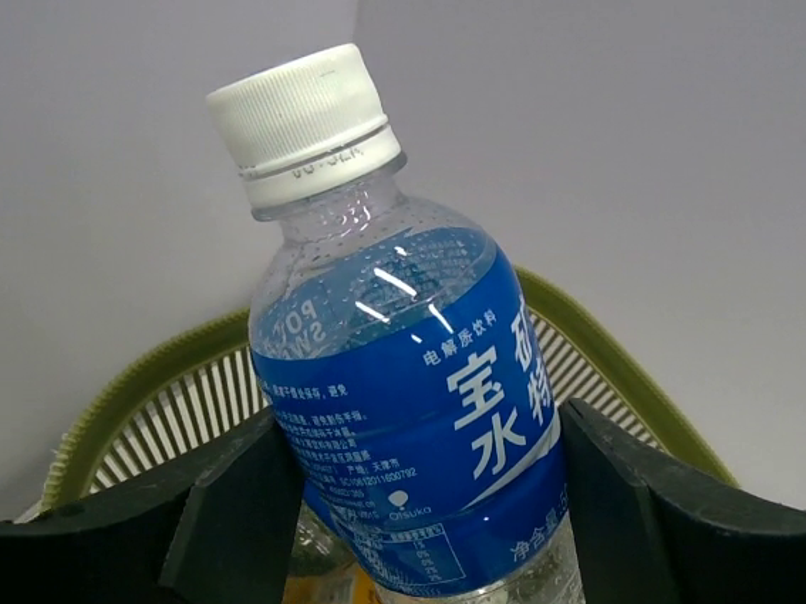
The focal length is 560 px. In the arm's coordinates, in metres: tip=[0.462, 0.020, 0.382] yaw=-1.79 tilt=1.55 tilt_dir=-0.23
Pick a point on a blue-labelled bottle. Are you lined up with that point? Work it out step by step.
Blue-labelled bottle: pixel (400, 363)
Spot straight below the gripper: (437, 409)
Error right in the picture: about -0.019 m
Error up in the picture: about -0.020 m (measured parallel to the ground, though from here the point appears above the landing spot)
Picture right, in the arm's axes = (cos(yaw), sin(yaw)) = (cos(-1.79), sin(-1.79)) = (-0.217, -0.976)
Picture up, in the arm's axes = (-sin(yaw), cos(yaw)) = (0.976, -0.217)
Move = error right * picture right + error up * picture up = -0.019 * (-0.217, -0.976) + (-0.020) * (0.976, -0.217) = (-0.015, 0.023) m
New position = tip + move = (0.462, 0.020) + (-0.015, 0.023) = (0.447, 0.043) m
Distance to move = sqrt((-0.015)^2 + 0.023^2) = 0.027 m
Lined up (within 0.02 m)? 0.027 >= 0.02, so no
